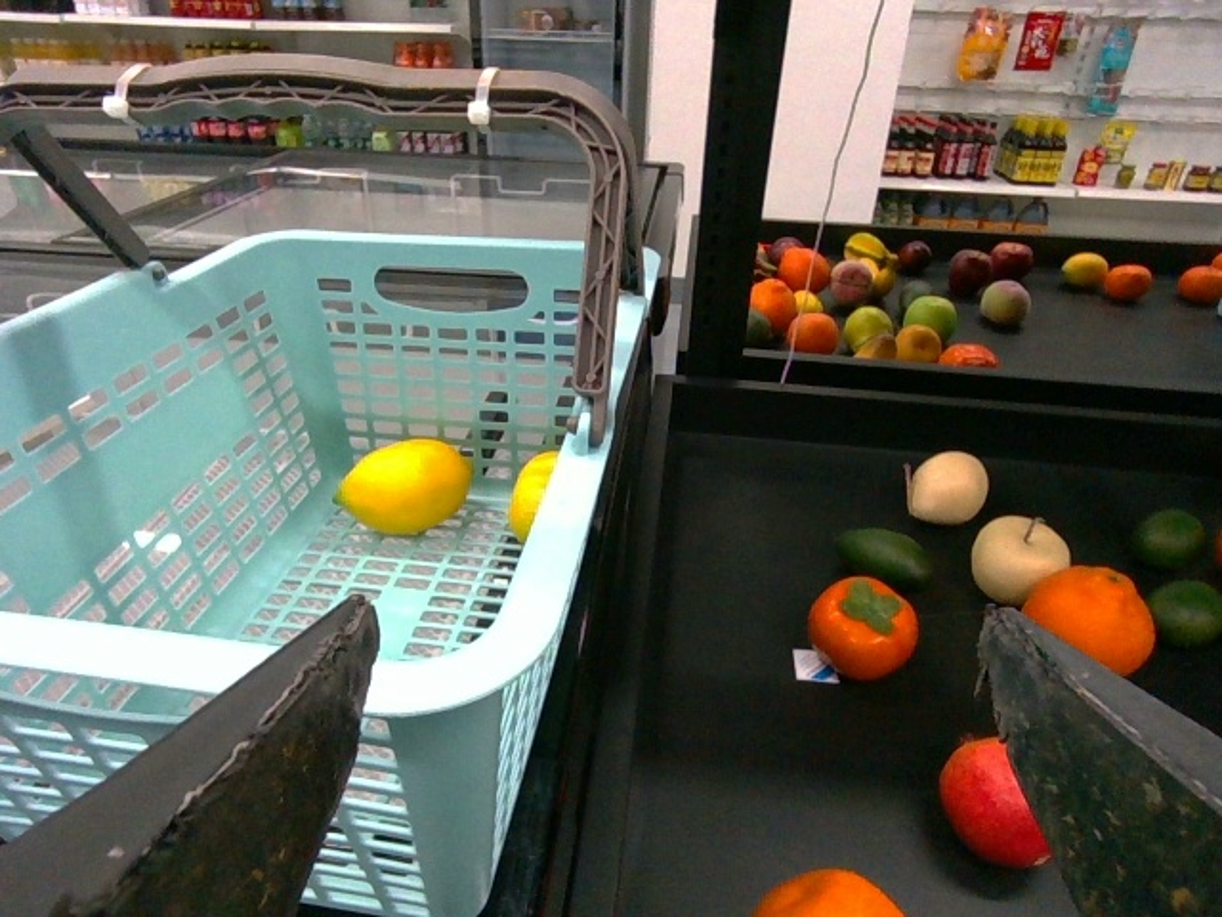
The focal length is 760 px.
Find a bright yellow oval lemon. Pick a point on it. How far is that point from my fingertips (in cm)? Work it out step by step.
Where the fingertips would meet: pixel (676, 627), depth ≈ 10.2 cm
Bright yellow oval lemon: pixel (405, 486), depth ≈ 49.5 cm
Forward = object depth - fingertip depth = 49.5 - 10.2 = 39.3 cm
Right of the fingertips ≈ -14.1 cm
Down from the fingertips ≈ -0.9 cm
Distance = √(forward² + right² + down²) = √(39.3² + (-14.1)² + (-0.9)²) = 41.8 cm
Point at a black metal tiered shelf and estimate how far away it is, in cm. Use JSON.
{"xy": [764, 763], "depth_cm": 56.7}
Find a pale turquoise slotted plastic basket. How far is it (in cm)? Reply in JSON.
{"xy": [228, 383], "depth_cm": 46.6}
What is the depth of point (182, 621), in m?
0.423
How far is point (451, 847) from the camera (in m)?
0.255
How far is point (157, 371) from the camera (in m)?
0.413
